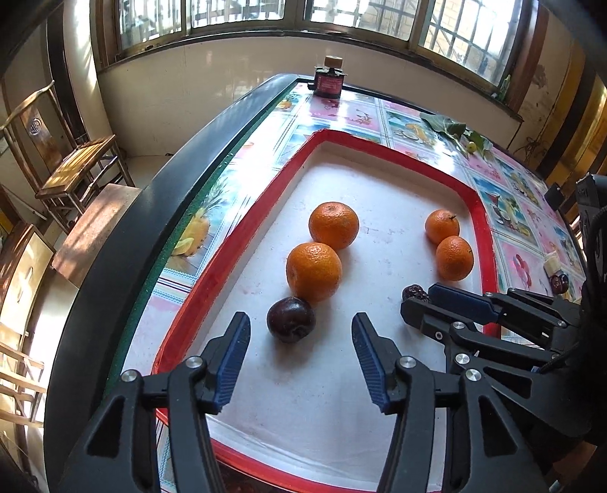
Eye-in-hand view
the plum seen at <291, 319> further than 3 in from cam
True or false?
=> true
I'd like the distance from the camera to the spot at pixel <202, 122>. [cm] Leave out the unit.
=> 117
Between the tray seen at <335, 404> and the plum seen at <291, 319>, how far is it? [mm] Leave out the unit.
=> 58
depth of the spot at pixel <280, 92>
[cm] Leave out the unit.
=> 35
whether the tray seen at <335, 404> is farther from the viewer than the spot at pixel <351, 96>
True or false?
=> false
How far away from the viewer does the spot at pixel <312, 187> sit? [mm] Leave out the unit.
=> 208
